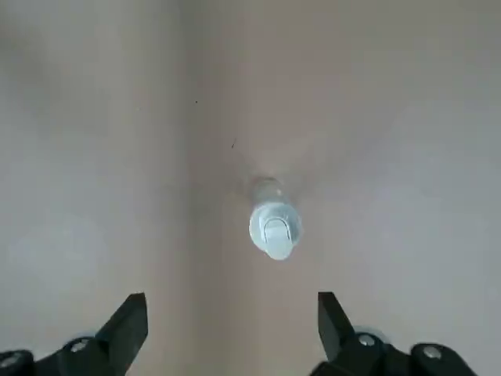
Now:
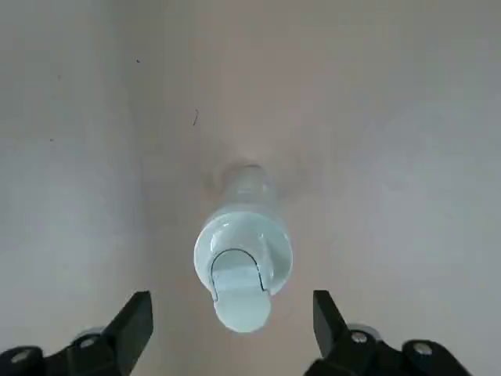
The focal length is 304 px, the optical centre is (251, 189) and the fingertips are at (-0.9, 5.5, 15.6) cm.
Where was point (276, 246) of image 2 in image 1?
[295, 222]
